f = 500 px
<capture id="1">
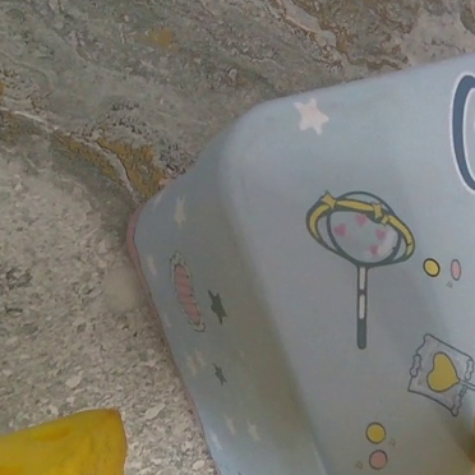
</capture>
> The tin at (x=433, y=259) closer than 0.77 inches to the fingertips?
No.
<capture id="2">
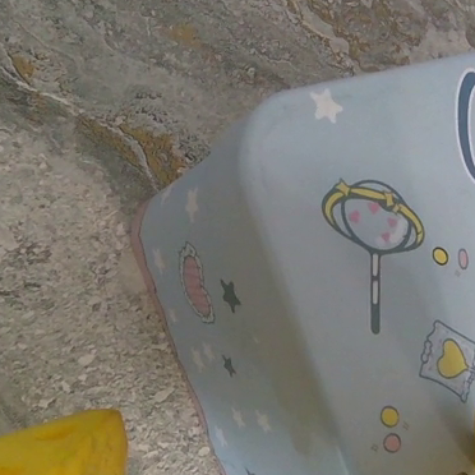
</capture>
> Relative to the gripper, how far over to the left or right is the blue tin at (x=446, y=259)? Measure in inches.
Right 1.1 inches.
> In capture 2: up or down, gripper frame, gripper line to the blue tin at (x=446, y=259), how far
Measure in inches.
Up 1.2 inches.
